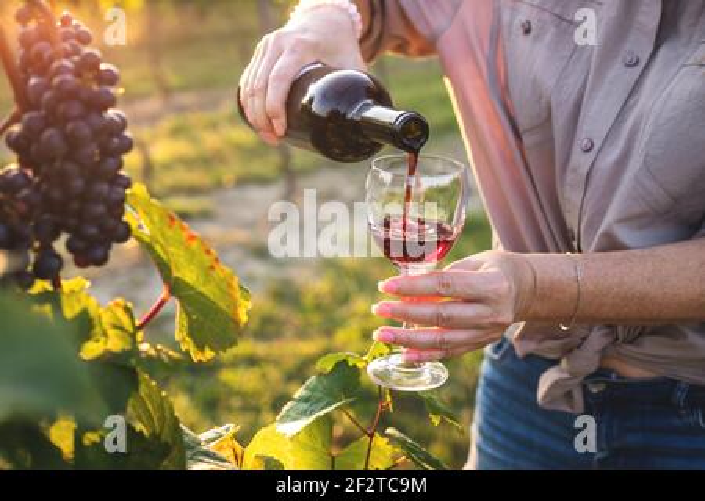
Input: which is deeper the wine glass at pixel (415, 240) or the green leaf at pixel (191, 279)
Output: The wine glass.
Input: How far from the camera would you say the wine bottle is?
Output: Around 113.2cm.
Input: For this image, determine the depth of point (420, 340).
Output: It's about 101.9cm away.
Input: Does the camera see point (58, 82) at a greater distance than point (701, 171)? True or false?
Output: false
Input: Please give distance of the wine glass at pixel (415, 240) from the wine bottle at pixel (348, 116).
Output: It comes to 12.5cm.
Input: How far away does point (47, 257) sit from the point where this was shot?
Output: It's 77.4cm away.
